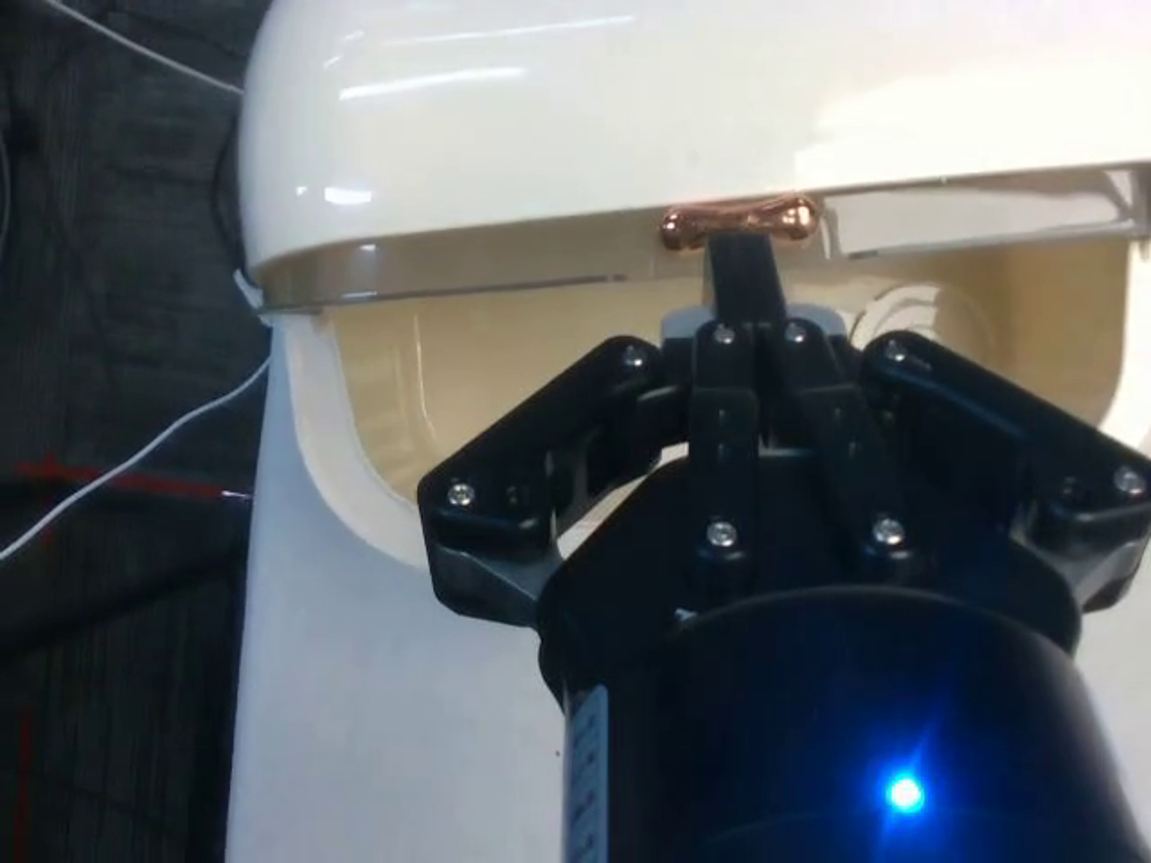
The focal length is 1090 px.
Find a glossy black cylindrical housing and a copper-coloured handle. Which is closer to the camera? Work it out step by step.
Glossy black cylindrical housing: pixel (837, 723), depth ≈ 11.6 cm
Copper-coloured handle: pixel (788, 216), depth ≈ 30.3 cm
Compare the depths: 11.6 < 30.3
Answer: glossy black cylindrical housing
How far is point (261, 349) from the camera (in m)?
1.420
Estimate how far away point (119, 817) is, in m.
1.483
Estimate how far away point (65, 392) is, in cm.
145.7
